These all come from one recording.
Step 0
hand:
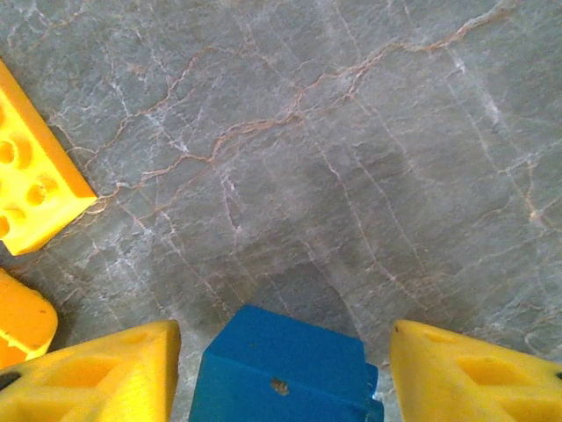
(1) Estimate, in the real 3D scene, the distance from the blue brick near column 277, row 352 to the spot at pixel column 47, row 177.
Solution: 3.5 in.
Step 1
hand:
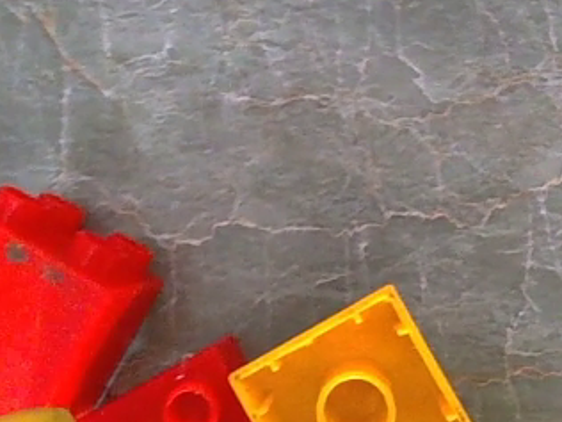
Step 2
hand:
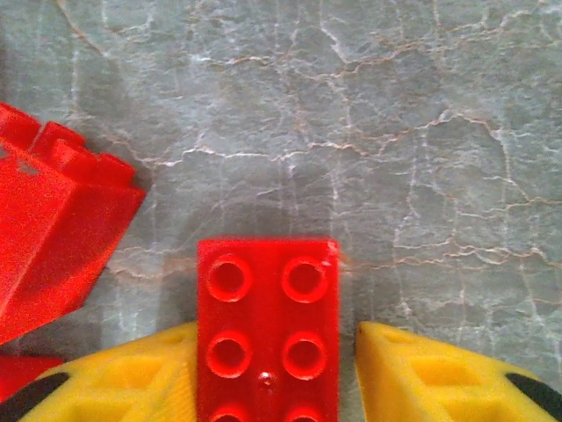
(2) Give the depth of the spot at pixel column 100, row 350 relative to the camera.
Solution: 3.8 in.
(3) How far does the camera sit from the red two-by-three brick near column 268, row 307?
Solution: 2.8 in.
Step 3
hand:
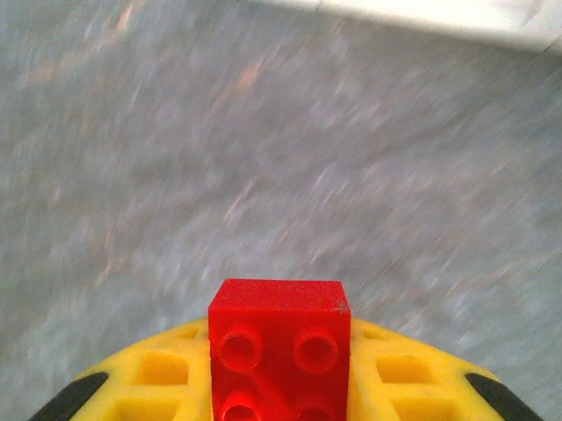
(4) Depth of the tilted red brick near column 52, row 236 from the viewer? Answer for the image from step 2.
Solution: 2.6 in.
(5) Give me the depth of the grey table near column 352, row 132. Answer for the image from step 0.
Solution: 3.9 in.
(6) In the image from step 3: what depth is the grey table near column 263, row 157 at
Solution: 8.5 in.
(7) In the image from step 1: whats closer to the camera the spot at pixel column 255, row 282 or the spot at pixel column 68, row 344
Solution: The spot at pixel column 68, row 344.
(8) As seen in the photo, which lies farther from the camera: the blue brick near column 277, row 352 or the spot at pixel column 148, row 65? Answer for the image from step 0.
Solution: The spot at pixel column 148, row 65.
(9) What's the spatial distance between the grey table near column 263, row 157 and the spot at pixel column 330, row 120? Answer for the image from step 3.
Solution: 1.9 in.
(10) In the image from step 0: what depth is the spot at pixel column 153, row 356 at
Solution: 3.0 in.
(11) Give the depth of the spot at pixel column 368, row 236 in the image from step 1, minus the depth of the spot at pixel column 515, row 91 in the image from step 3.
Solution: -2.0 in.
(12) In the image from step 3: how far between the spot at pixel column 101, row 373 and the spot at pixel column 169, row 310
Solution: 6.1 in.
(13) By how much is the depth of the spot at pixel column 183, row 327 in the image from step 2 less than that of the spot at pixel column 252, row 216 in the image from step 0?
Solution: 0.8 in.
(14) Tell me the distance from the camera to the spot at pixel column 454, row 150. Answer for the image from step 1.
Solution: 5.5 in.
